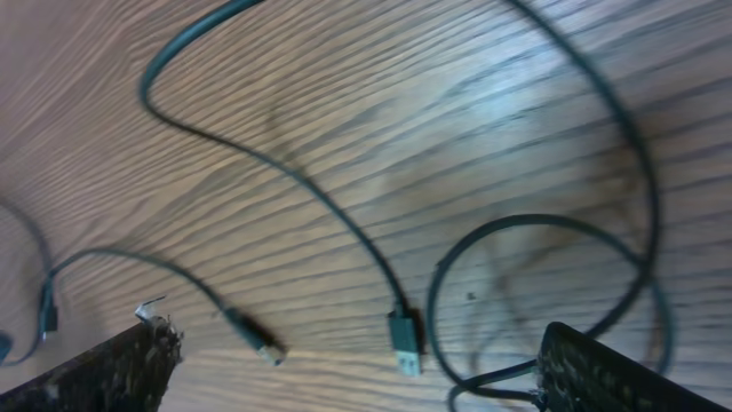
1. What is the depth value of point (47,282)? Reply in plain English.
Measured from the camera, point (47,282) is 384 millimeters away.
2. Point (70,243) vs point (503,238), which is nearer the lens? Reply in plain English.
Comparing point (70,243) and point (503,238), the smaller distance from the camera belongs to point (503,238).
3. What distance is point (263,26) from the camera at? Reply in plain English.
The depth of point (263,26) is 183 millimeters.
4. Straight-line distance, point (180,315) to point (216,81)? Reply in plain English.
From point (180,315) to point (216,81) it is 181 millimeters.
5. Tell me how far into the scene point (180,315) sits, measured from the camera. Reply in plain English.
The range from the camera to point (180,315) is 282 millimeters.
